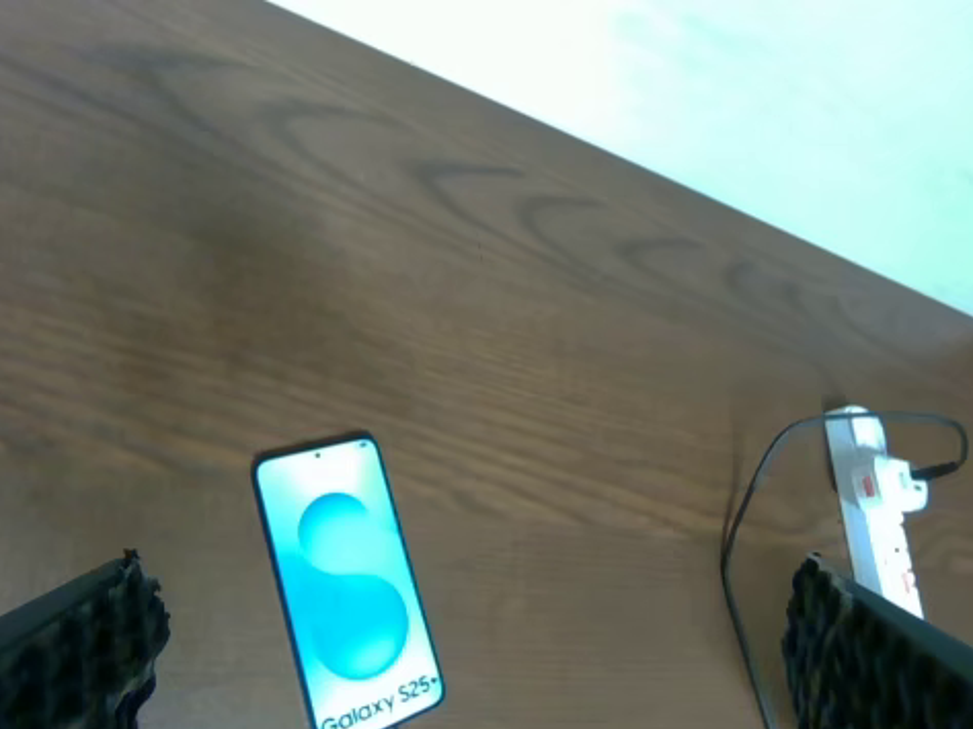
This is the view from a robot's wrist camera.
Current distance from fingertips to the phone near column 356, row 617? Roughly 0.297 m.
